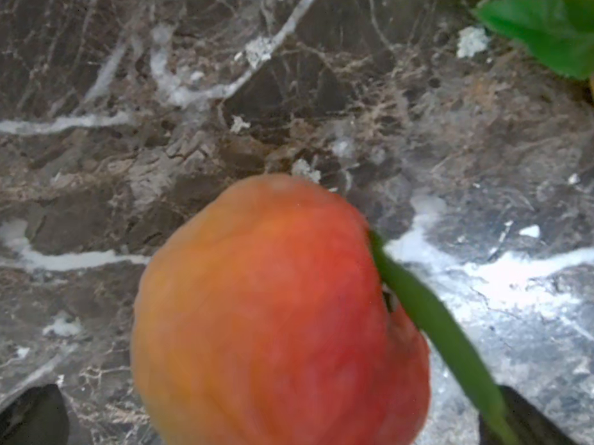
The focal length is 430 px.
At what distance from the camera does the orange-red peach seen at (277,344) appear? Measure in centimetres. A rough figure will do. About 8 cm.
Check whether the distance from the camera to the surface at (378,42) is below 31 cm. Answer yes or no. Yes.
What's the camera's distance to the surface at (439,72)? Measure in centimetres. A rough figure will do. 13 cm.
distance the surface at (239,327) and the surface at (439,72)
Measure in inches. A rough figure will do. Looks like 4 in.
